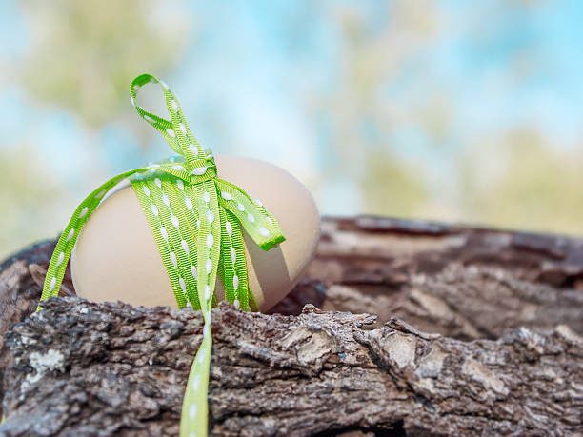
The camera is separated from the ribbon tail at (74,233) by 18.2 cm.
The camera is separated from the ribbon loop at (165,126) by 18.4 cm.
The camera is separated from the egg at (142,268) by 17.5 cm.
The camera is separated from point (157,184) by 18.0 cm.
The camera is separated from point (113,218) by 17.9 cm.
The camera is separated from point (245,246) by 17.9 cm.
